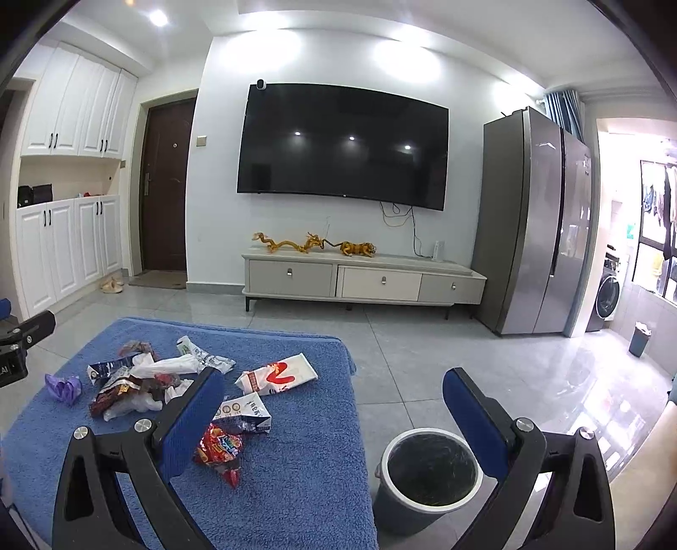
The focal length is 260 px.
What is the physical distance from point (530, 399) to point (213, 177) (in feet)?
8.383

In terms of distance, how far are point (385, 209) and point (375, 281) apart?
0.576 metres

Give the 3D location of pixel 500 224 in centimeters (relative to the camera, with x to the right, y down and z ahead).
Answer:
(126.5, -53.9, 164.5)

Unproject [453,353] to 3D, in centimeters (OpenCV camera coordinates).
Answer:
(73.5, 35.6, 146.8)

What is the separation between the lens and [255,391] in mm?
381

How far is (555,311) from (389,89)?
89.67 inches

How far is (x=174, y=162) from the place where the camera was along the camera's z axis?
83.26 inches

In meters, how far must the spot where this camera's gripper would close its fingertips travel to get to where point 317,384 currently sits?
0.332

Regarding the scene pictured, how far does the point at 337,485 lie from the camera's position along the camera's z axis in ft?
0.828

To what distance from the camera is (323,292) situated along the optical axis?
1.777 metres

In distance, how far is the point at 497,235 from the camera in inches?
66.22

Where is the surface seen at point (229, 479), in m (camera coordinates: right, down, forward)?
(-0.116, 0.203, 0.217)

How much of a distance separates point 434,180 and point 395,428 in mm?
1726

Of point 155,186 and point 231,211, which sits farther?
point 155,186

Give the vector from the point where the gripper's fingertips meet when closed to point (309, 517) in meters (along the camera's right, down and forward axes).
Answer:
(-0.029, 0.205, 0.076)

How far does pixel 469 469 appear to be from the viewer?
0.473 metres

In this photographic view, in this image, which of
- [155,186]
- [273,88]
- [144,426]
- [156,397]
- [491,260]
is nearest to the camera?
[144,426]

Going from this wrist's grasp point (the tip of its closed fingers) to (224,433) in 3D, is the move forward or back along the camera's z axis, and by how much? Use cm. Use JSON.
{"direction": "forward", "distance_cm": 13.4}

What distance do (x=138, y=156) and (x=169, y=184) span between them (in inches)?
22.92

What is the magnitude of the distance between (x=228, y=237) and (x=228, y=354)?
1608 millimetres

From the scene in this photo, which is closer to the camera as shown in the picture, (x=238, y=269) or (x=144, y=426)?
(x=144, y=426)

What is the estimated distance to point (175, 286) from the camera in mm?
2088

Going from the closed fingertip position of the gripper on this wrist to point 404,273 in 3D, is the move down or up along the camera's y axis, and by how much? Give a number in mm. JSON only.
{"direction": "up", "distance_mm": 187}

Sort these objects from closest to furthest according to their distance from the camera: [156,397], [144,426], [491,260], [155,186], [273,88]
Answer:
[144,426], [156,397], [273,88], [491,260], [155,186]

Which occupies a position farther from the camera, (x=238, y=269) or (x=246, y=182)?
(x=238, y=269)

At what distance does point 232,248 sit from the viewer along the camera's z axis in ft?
6.219

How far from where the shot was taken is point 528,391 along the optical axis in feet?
3.523
